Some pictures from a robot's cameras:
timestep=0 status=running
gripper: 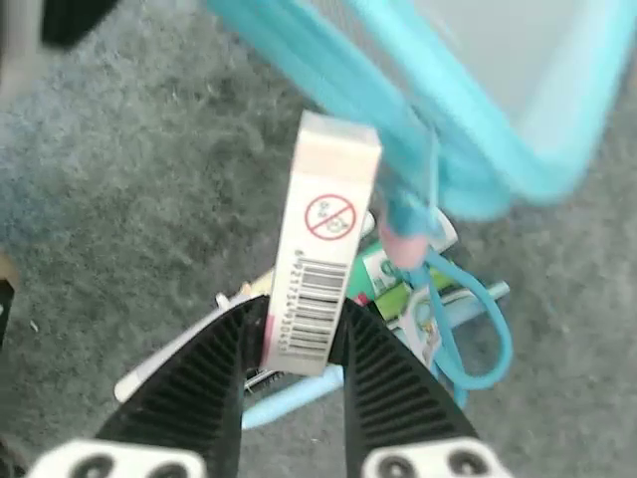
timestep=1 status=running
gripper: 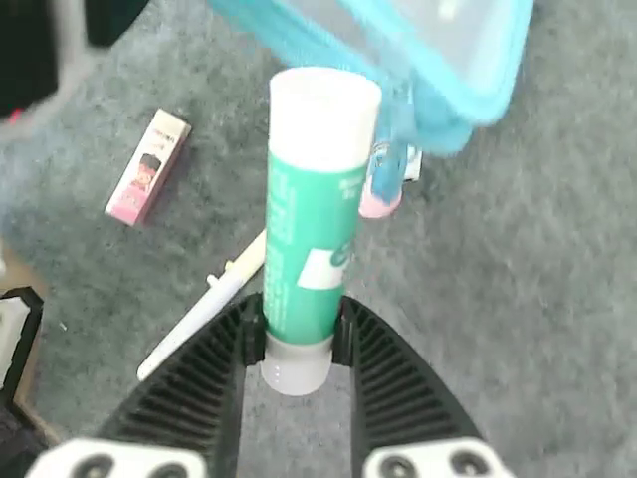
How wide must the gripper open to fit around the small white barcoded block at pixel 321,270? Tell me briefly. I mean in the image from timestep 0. Probably around 1.8 centimeters.
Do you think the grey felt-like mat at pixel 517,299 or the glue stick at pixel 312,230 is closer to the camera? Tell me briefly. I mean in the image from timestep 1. The glue stick, I think.
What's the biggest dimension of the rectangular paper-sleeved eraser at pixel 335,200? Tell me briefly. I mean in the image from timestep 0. Around 6.7 centimeters long.
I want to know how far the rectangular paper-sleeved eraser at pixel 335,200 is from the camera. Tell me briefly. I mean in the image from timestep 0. It's about 9.8 centimeters away.
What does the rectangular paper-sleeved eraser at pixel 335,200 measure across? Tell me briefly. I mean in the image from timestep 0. roughly 1.8 centimeters
